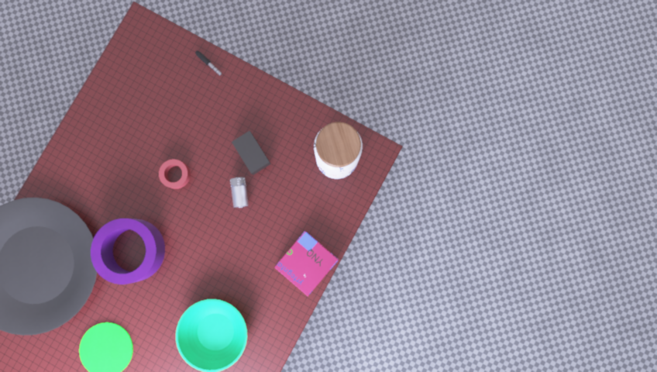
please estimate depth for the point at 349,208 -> Maybe 0.917 meters.
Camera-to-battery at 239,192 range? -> 0.894 meters from the camera.
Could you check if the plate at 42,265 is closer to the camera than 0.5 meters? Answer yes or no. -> no
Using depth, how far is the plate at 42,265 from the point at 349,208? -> About 0.549 meters apart.
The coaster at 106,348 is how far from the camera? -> It's 0.893 meters away.
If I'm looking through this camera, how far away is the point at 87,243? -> The point at 87,243 sits about 0.895 meters away.
